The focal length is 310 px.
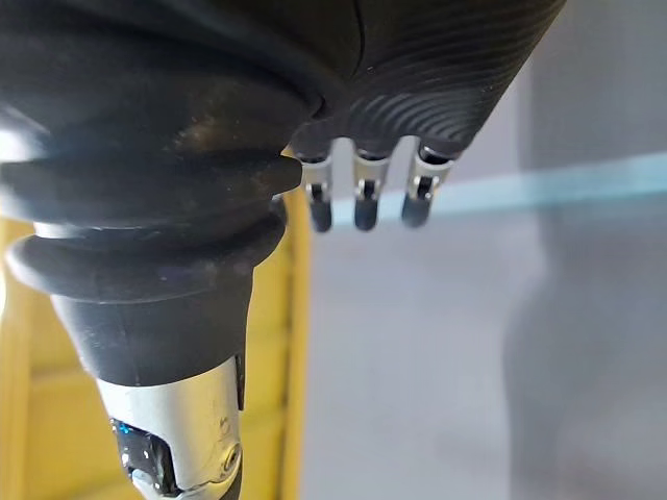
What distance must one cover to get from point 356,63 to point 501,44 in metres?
0.028

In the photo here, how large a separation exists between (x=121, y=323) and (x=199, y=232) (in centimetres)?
2.5

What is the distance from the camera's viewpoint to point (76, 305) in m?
0.061

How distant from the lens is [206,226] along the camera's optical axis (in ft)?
0.201

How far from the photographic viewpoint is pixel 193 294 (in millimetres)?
65

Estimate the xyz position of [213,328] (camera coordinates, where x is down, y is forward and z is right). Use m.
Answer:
(0.015, 0.071, -0.026)

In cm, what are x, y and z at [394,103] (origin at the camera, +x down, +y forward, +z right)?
(-3.9, 7.8, 1.6)

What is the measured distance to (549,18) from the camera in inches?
2.53

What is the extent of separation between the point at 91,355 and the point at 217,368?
2.6 centimetres

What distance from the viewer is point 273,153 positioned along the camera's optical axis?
6.4 cm

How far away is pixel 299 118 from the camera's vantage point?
0.211ft

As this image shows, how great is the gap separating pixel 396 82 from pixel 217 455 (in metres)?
0.102

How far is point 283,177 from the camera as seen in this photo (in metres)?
0.066

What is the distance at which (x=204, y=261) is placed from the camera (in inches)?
2.41

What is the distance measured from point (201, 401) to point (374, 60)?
8.7 centimetres

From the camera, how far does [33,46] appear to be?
3.5cm

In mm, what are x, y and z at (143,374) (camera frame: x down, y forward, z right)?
(25, 71, -41)

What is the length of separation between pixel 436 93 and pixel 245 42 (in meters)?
0.047
